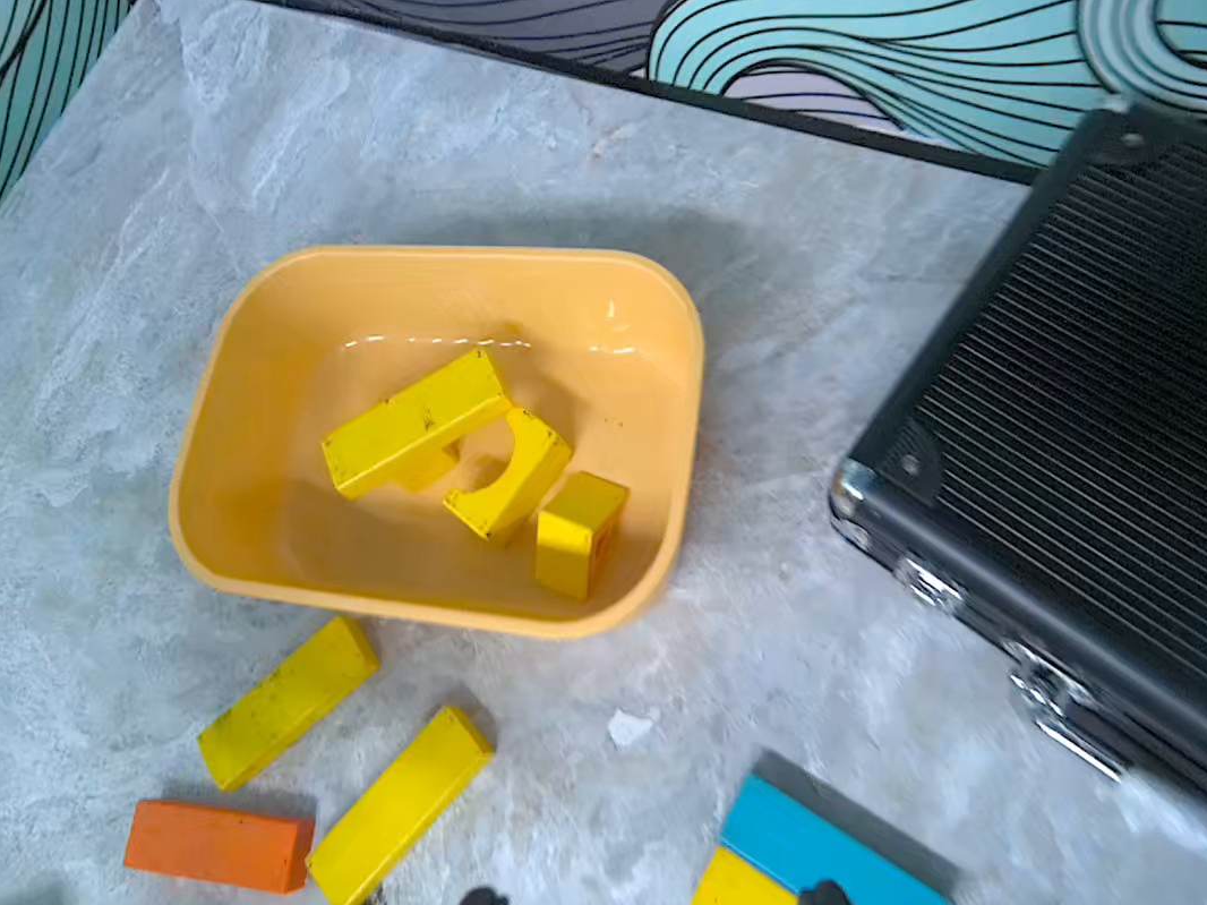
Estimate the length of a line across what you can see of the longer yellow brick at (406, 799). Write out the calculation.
Real span ≈ 9.3 cm
Edge pixels: (323, 891), (473, 728)
Apparent span = √((473 - 323)² + (891 - 728)²) = 222 px
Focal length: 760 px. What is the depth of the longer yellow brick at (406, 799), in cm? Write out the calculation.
Distance from the camera = focal length × real span / apparent span = 760 × 9.3 / 222 = 31.8 cm
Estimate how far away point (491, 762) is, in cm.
35.2
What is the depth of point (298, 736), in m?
0.37
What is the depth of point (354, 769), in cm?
36.2
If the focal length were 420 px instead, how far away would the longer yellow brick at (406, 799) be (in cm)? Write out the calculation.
Distance from the camera = focal length × real span / apparent span = 420 × 9.3 / 222 = 17.6 cm
